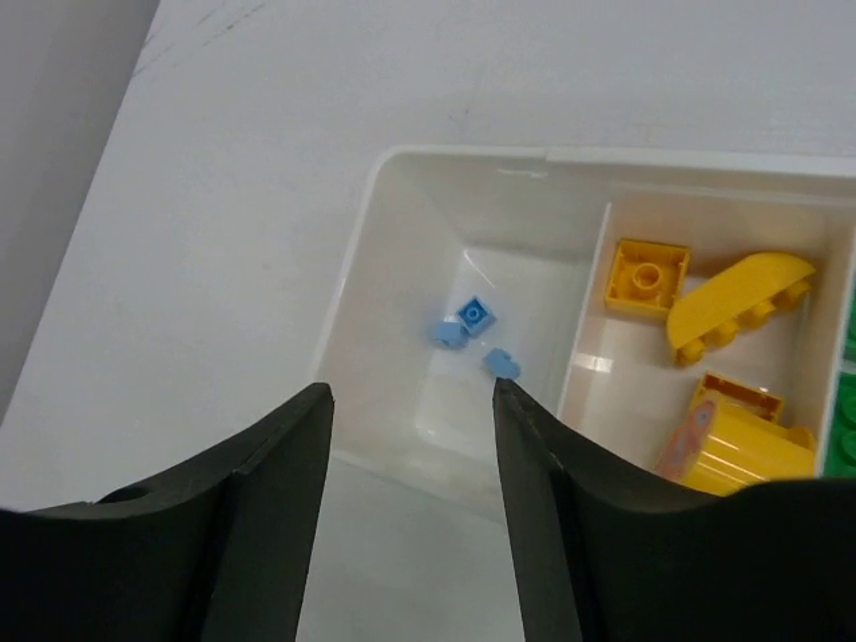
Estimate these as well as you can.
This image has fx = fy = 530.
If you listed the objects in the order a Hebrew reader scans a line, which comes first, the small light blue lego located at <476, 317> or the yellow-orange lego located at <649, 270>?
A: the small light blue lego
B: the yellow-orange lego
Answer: B
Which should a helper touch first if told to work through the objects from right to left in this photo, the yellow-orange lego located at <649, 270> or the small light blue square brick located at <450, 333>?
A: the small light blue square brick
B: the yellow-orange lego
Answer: B
